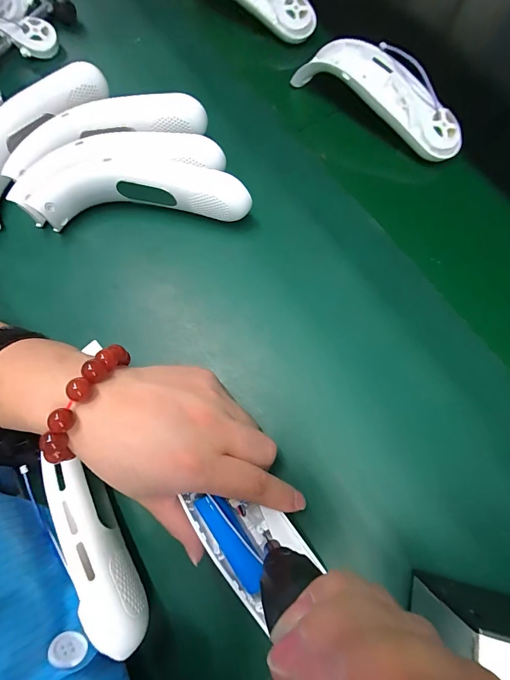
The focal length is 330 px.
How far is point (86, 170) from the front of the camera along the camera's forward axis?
0.994 feet

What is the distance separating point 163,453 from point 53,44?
0.530m

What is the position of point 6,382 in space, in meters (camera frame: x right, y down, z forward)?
(-0.148, 0.025, 0.196)

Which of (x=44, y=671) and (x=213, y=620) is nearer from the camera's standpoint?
(x=44, y=671)

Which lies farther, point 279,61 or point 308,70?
point 279,61

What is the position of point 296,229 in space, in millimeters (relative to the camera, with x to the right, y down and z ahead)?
(42, -113, 337)

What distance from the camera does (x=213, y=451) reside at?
7.61 inches

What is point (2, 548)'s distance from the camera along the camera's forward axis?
0.183 m

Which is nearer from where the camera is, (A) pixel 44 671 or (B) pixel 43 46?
(A) pixel 44 671

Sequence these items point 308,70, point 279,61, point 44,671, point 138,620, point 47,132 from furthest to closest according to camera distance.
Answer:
point 279,61
point 308,70
point 47,132
point 138,620
point 44,671

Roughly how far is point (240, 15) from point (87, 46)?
0.200 meters

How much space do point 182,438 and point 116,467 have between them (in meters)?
0.040

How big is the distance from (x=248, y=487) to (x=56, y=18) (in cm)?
62.4

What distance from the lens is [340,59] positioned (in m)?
0.358

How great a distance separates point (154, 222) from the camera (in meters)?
0.334

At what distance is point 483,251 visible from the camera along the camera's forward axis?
1.268ft

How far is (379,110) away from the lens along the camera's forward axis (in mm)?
336

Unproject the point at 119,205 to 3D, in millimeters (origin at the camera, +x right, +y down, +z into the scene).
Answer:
(-139, -137, 338)

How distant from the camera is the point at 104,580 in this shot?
7.94 inches

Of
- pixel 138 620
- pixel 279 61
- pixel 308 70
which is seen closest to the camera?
pixel 138 620

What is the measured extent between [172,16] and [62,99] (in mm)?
222

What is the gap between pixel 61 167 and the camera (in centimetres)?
30.7

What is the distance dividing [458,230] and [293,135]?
8.51 inches
